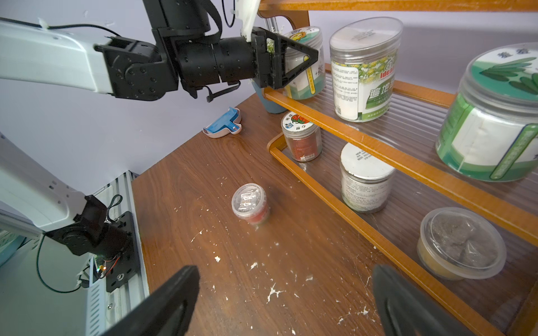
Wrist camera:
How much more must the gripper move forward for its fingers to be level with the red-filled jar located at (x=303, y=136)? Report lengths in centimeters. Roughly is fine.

33 cm

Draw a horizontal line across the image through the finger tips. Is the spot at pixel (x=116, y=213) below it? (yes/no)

no

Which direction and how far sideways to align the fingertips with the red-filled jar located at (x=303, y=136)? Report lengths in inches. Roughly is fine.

right by 2 in

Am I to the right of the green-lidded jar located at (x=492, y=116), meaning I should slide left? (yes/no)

no

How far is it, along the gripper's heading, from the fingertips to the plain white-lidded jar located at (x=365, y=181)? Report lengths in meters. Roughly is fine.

0.18 m

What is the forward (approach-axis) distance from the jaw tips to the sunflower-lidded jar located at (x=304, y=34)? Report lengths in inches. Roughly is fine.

12 in

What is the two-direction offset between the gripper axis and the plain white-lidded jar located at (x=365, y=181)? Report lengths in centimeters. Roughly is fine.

right by 13 cm and down by 5 cm

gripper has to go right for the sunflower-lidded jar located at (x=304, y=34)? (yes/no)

yes

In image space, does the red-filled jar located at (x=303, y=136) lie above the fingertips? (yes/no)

yes

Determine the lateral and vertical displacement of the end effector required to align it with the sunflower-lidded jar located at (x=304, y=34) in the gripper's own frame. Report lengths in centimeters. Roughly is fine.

right by 4 cm and up by 14 cm

